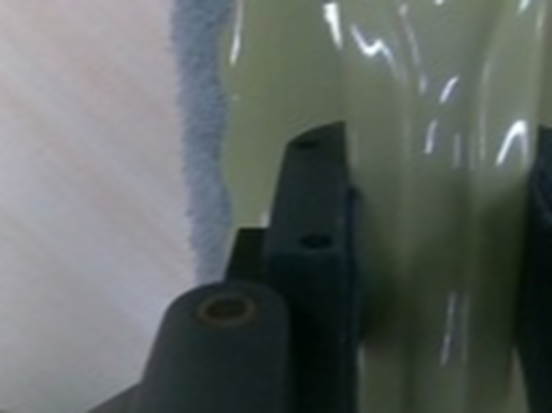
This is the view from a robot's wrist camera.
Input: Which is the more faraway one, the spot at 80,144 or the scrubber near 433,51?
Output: The spot at 80,144.
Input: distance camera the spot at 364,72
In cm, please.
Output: 8.7 cm.
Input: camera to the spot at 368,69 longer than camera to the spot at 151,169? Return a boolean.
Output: False
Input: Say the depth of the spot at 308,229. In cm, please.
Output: 8.0 cm.
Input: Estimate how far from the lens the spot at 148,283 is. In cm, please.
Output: 25.4 cm.
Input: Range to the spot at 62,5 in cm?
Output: 23.7 cm.
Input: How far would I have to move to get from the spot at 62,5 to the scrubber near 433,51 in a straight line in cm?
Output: 17.8 cm.
